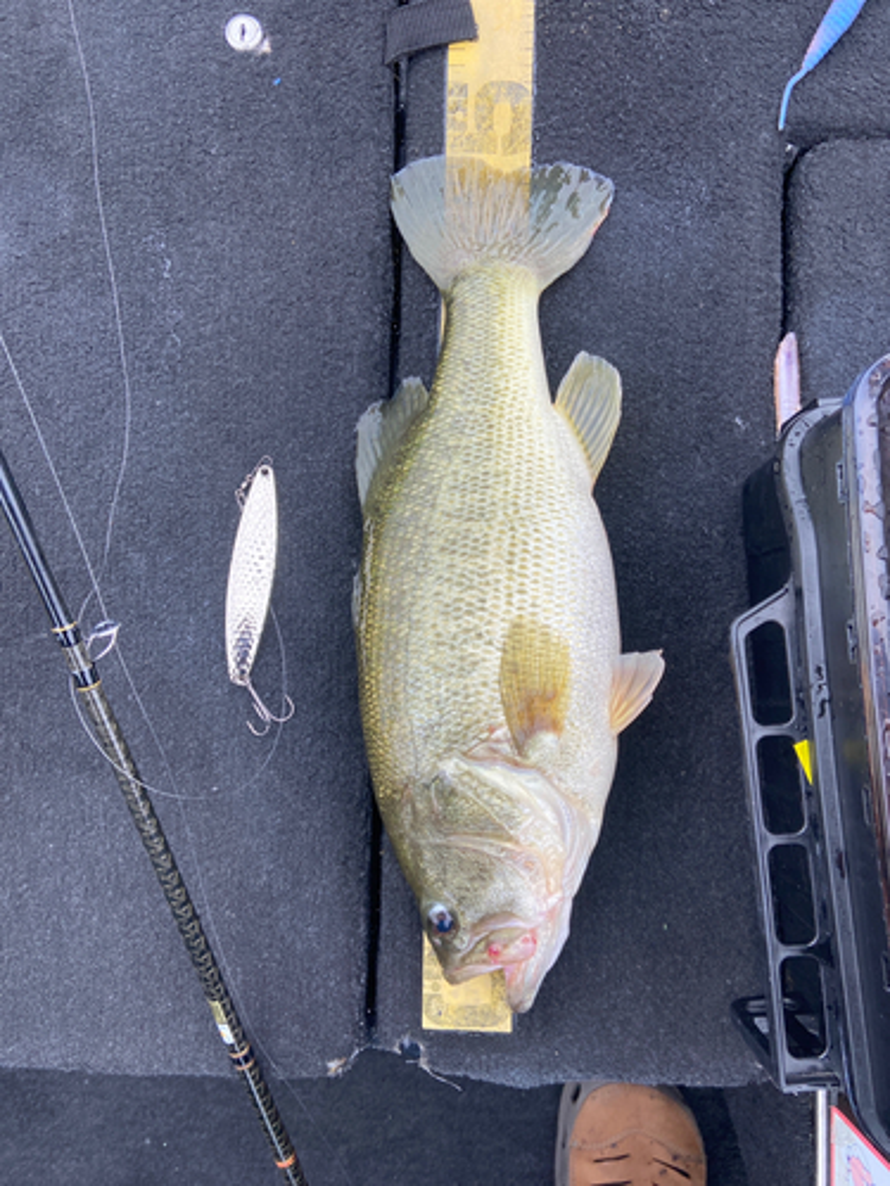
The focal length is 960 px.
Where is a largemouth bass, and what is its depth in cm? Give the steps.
Position in the image: (490, 579)
Edge pixels: (482, 167), (518, 1006)
Size in the image = sqrt((518 - 482)^2 + (1006 - 167)^2) = 840 px
Physical size: about 50.5 cm
Depth = focal length * physical size / size in the image = 960 * 50.5 / 840 = 57.7 cm
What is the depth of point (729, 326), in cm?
70.4
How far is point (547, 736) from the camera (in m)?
0.559
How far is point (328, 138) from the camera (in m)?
0.731
